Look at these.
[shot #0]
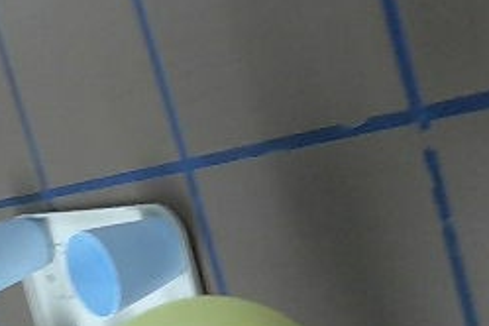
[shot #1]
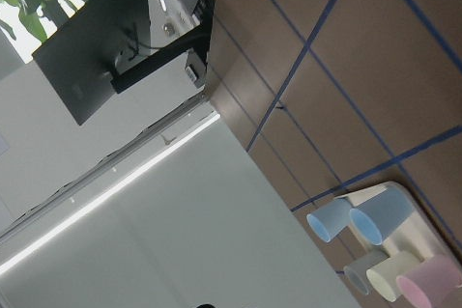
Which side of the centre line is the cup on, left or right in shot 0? left
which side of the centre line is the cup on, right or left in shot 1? right
